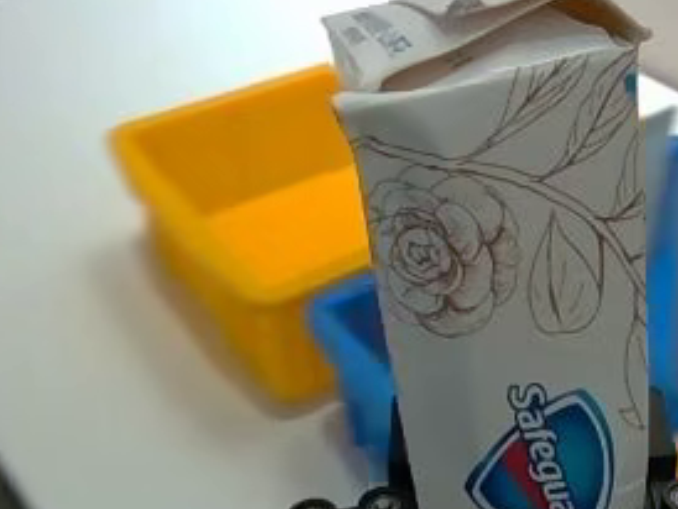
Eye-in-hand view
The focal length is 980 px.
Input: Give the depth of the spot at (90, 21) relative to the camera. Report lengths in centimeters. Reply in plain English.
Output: In camera coordinates, the spot at (90, 21) has a depth of 84.0 centimeters.
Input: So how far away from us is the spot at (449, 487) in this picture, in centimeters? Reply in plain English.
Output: The distance from the camera to the spot at (449, 487) is 13.0 centimeters.
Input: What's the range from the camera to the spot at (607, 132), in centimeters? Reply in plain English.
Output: The estimated depth of the spot at (607, 132) from the camera is 10.7 centimeters.
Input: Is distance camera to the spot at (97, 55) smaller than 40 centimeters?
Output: no
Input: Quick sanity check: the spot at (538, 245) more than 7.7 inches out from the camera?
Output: no
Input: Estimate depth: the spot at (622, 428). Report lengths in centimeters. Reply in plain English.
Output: Relative to the camera, the spot at (622, 428) sits at a depth of 12.8 centimeters.
